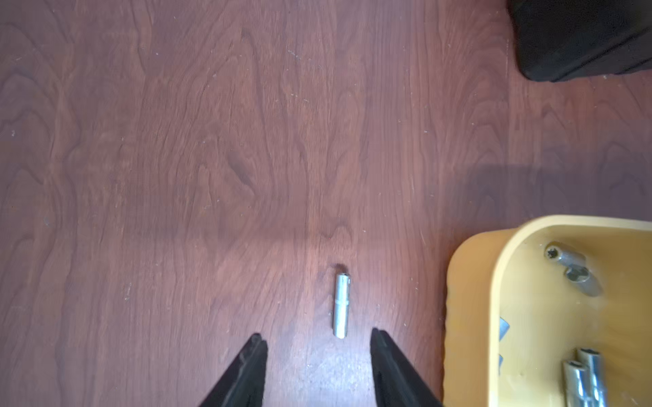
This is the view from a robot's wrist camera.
spatial distance point (x=356, y=387) to the wooden table at (x=177, y=176): 22.3 cm
nearer to lens (the storage box at (x=469, y=299) / the wooden table at (x=177, y=176)): the storage box
point (x=116, y=166) range from camera: 18.9 cm
point (x=54, y=62) camera distance: 19.1 cm
point (x=483, y=212) observed depth: 21.0 cm
viewer distance to point (x=67, y=371): 17.5 cm
